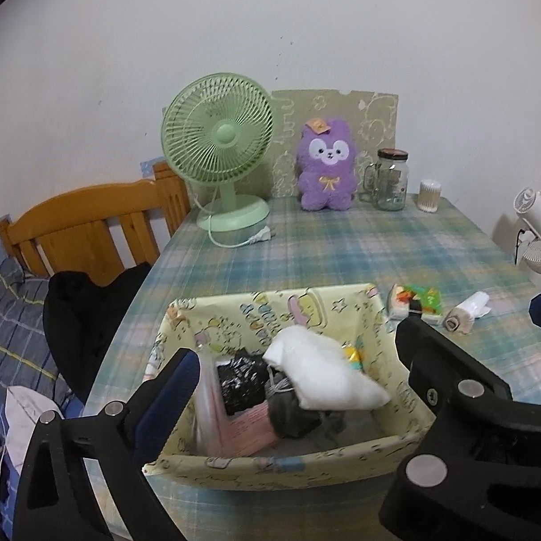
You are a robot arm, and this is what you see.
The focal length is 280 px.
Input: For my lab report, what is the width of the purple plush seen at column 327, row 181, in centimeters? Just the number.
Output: 12.6
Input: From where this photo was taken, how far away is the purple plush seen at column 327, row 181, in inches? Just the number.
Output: 23.1
